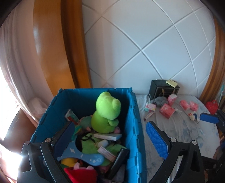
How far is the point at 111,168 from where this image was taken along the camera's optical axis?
23.7 centimetres

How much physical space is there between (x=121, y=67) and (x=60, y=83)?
54.9 centimetres

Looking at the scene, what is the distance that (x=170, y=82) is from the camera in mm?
674

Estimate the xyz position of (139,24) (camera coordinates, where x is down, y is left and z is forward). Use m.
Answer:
(-0.536, -0.214, 0.465)

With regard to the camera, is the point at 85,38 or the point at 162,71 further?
the point at 162,71

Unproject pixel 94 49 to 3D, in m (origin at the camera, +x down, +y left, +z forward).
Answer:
(-0.368, 0.139, 0.627)

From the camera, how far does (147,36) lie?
52.2 cm

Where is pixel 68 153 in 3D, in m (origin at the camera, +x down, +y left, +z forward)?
(0.246, 0.180, 0.275)

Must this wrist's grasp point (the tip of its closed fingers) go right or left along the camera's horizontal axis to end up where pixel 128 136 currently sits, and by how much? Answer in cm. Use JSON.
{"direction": "right", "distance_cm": 7.0}

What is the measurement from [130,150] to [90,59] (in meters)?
0.699

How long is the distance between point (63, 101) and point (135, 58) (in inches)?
24.63

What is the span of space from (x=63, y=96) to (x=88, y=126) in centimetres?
22.4

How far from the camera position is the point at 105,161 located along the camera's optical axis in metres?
0.271

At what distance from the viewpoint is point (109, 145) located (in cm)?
34.6

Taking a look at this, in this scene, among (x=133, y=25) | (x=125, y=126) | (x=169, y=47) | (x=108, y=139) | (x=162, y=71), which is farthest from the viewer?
(x=162, y=71)

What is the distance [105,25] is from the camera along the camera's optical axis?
49.4 cm

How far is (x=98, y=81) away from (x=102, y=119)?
501 mm

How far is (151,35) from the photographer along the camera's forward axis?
0.511 m

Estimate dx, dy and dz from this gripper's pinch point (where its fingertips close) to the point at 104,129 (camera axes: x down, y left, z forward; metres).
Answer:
(0.132, 0.033, 0.267)

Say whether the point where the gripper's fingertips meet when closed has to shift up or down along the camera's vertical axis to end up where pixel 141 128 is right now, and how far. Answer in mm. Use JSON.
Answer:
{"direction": "down", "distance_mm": 74}

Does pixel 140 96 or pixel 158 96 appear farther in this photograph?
pixel 140 96

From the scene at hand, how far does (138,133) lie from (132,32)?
66.1 centimetres

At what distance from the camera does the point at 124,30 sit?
1.685ft

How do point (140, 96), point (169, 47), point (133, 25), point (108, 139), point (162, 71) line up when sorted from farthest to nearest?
point (140, 96) → point (162, 71) → point (169, 47) → point (133, 25) → point (108, 139)

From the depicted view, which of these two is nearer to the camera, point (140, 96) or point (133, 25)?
point (133, 25)

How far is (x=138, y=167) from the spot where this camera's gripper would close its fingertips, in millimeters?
167

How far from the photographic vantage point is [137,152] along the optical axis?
190 mm
